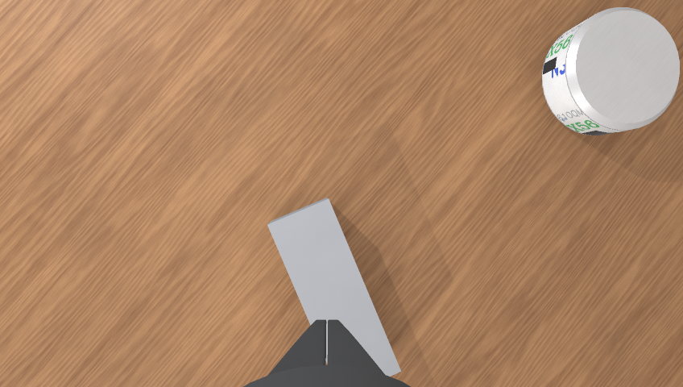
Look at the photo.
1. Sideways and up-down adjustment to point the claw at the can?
right 0.194 m / up 0.107 m
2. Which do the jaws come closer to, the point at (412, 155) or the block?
the block
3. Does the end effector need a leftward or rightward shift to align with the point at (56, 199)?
left
